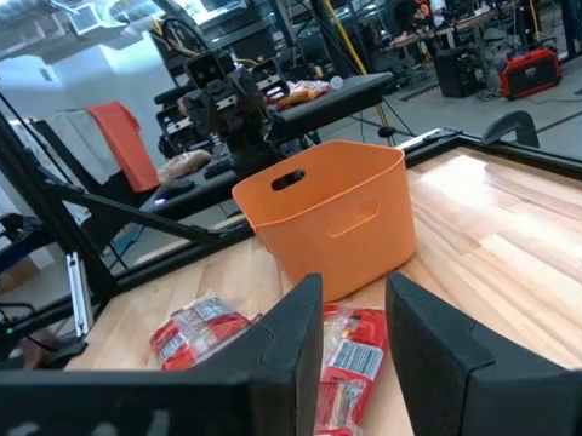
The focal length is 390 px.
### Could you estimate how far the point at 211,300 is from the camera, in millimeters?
Around 523 millimeters.

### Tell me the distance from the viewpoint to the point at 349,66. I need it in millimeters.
Around 1351 millimeters.

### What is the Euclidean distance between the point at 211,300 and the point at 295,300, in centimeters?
My estimate is 45.7 centimeters.

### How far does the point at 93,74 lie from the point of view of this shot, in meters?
Somewhere near 4.819 meters.

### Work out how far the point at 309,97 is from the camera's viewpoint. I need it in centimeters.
Depth: 113.1 centimeters.

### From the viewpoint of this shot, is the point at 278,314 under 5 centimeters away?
No.

